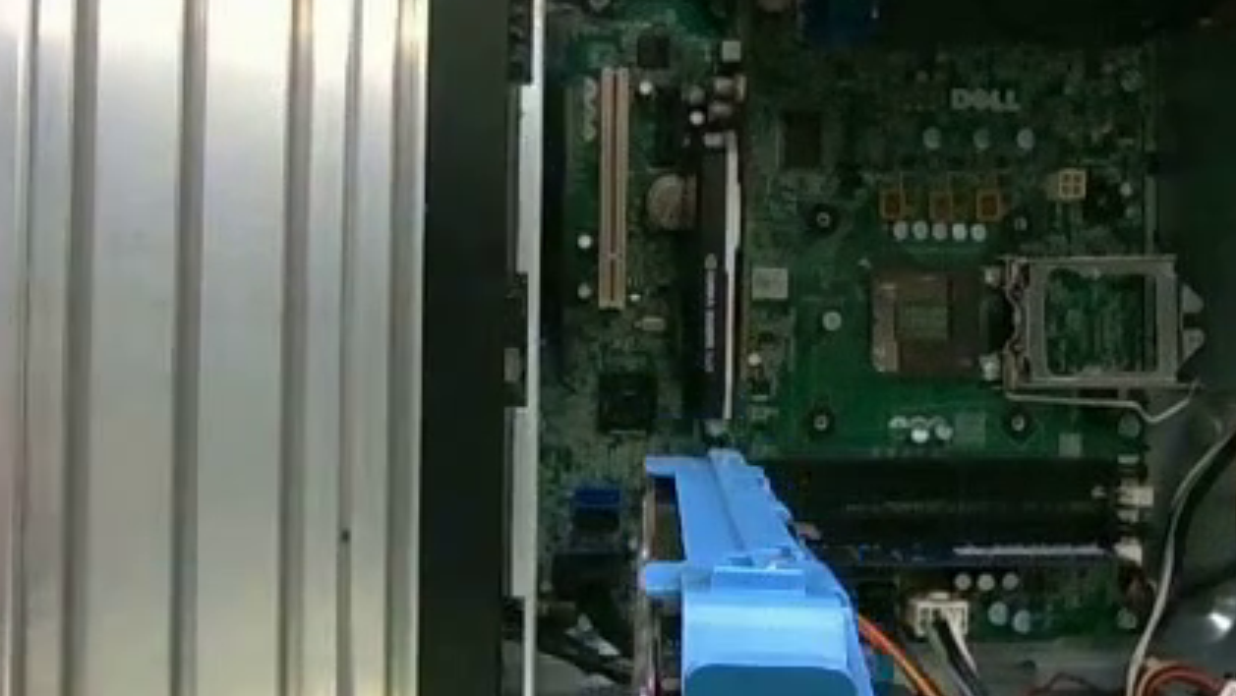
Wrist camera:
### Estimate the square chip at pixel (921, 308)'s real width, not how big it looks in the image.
4.0cm

